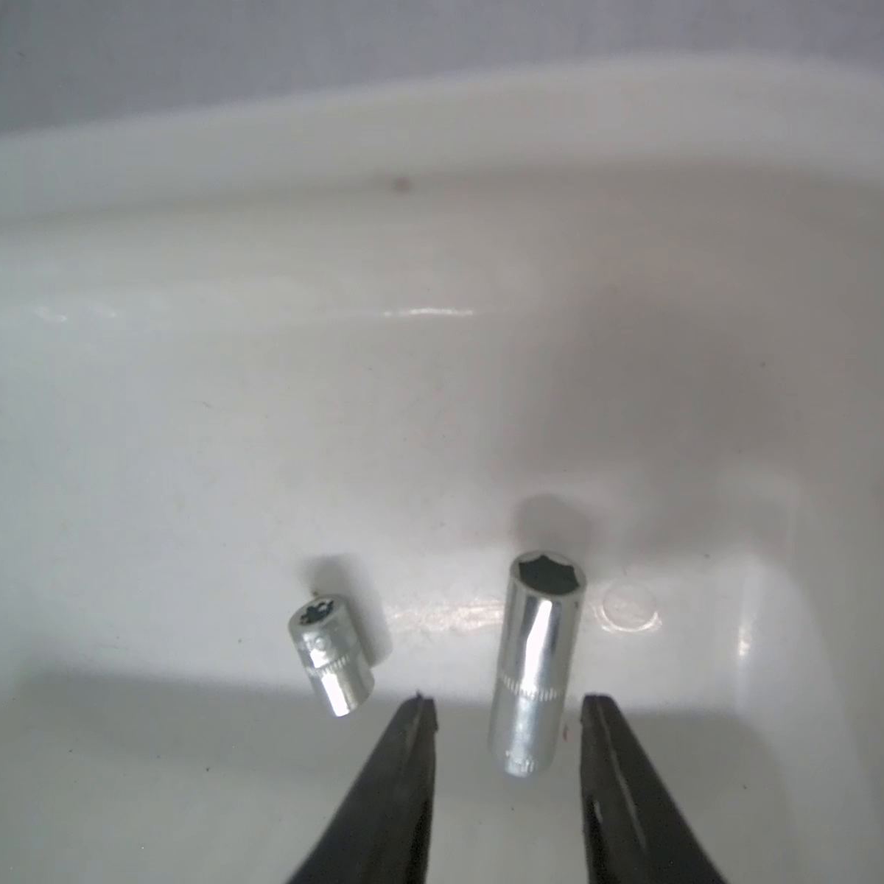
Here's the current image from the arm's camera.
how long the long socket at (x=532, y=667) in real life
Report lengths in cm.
About 4.9 cm

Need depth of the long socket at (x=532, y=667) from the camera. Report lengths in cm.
About 10.6 cm

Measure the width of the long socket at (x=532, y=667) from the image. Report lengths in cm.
About 1.6 cm

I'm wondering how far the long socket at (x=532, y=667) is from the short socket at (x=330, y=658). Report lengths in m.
About 0.055 m

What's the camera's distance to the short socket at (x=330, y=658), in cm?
About 12.6 cm

